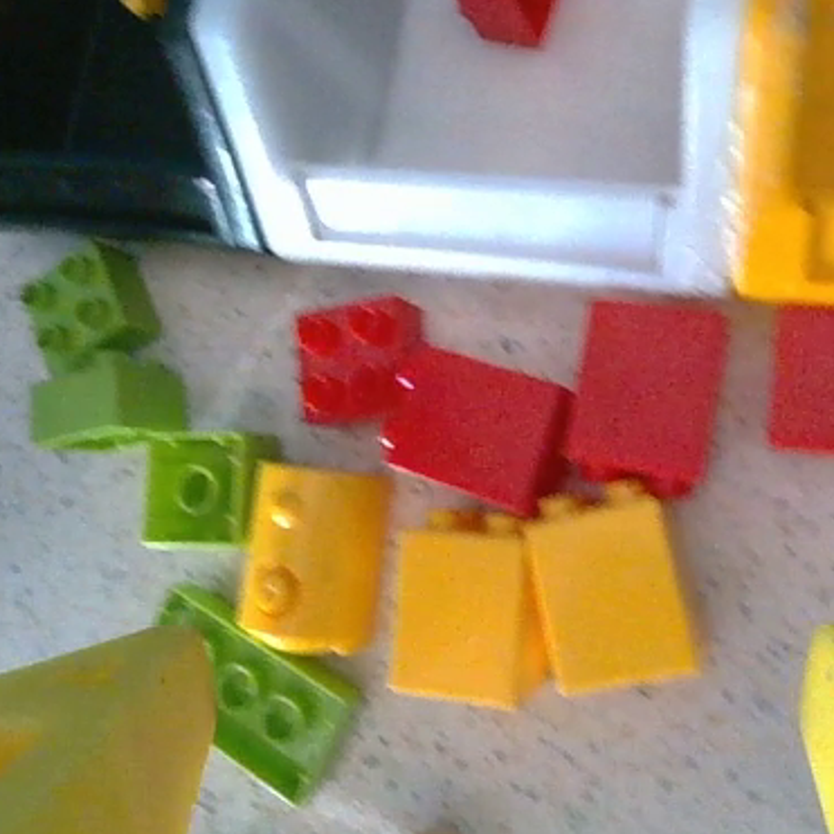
- If someone looks at a mirrored copy of this photo, which side, left or right, should they search for the green lego near [91, 304]?
Options: right | left
- right
- If the robot turns its camera a little to the right, does the green lego near [91, 304] move toward the middle of the view?
Options: yes | no
- no
- In an upside-down mirrored copy of this picture, flipped only top to bottom, which half holds the green brick near [201, 473]: right or left?
Options: right | left
- left
- In the camera view, is neither 'the gripper is left of the green brick near [201, 473]' nor 'the green brick near [201, 473] is right of the gripper' false?
Options: no | yes
- no
